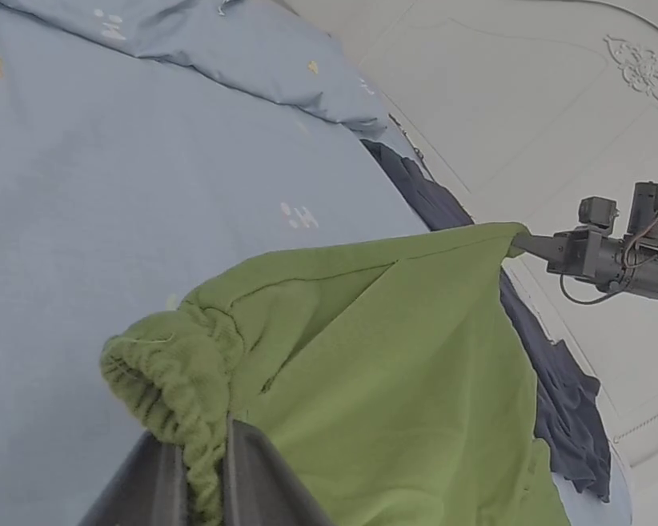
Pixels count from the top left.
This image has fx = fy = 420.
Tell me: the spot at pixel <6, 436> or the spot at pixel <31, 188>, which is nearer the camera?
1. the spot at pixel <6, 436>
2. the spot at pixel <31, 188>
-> 1. the spot at pixel <6, 436>
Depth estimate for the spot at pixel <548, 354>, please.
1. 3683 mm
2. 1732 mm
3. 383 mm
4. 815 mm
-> 4. 815 mm
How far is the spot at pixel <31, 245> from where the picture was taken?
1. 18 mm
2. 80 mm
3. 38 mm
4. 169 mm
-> 4. 169 mm
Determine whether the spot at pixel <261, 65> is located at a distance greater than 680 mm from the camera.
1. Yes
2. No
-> 2. No
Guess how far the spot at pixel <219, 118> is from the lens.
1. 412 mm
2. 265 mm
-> 1. 412 mm
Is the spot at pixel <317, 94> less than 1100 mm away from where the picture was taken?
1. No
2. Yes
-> 2. Yes
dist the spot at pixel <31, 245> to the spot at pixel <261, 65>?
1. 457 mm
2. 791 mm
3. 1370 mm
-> 1. 457 mm
